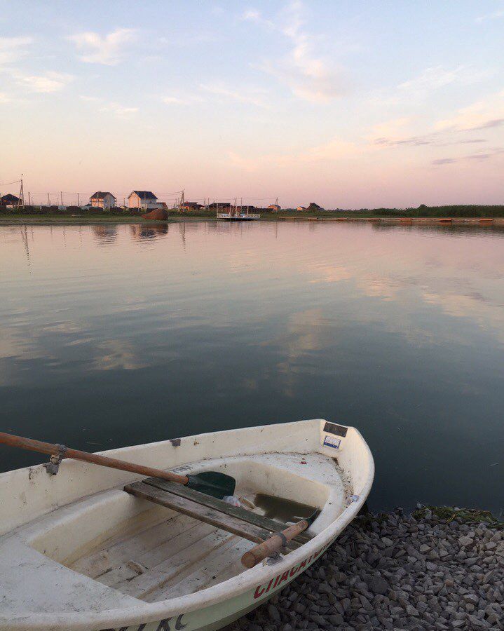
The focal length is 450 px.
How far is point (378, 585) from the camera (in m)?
5.496
